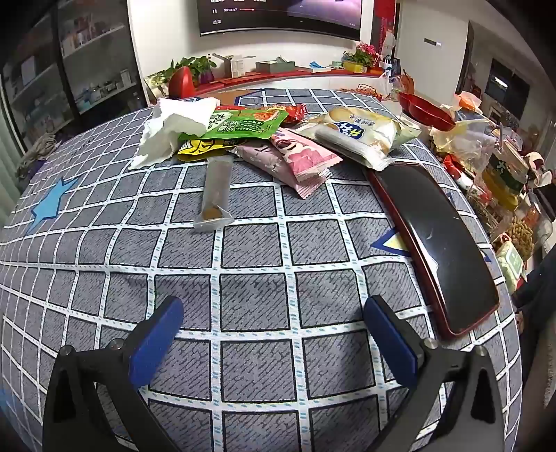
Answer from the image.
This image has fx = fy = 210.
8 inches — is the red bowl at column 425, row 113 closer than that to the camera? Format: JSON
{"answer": false}

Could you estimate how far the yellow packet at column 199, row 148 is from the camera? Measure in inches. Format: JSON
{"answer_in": 6.9}

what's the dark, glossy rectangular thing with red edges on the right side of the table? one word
Phone

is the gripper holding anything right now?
No, the jaws are open and empty.

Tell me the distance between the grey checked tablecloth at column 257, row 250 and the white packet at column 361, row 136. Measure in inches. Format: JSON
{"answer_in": 5.4}

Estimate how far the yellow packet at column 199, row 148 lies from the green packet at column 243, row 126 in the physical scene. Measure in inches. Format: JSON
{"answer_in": 1.8}

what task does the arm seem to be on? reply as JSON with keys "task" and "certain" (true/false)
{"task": "possibly picking up items from the cluttered table", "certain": false}

